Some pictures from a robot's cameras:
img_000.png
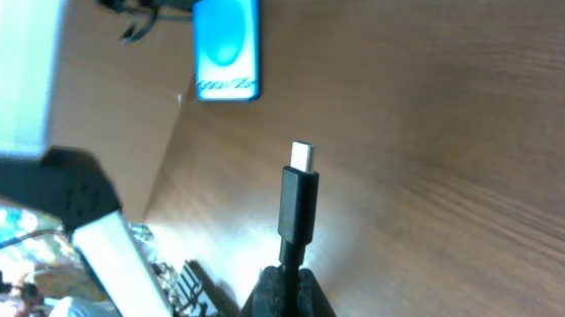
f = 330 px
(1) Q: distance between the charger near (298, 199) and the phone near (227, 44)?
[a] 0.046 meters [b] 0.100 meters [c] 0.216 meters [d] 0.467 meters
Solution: c
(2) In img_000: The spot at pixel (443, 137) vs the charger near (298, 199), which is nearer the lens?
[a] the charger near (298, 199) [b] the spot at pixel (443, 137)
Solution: a
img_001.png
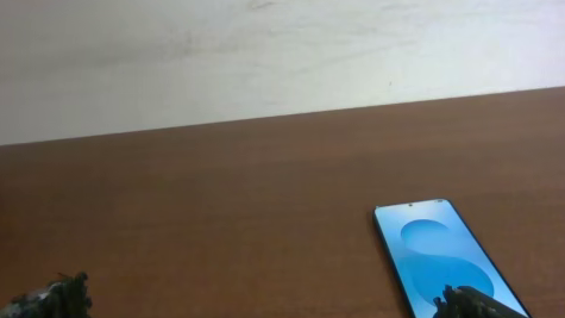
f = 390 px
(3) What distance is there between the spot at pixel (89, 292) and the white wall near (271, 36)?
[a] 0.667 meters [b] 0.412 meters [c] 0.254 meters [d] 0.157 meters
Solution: b
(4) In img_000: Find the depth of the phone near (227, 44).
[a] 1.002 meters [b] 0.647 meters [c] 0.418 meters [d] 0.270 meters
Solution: d
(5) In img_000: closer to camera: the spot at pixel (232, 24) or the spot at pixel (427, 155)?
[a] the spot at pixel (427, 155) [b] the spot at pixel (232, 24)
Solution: b
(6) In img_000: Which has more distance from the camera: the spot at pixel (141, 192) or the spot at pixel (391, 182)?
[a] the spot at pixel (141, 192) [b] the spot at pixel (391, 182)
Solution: a
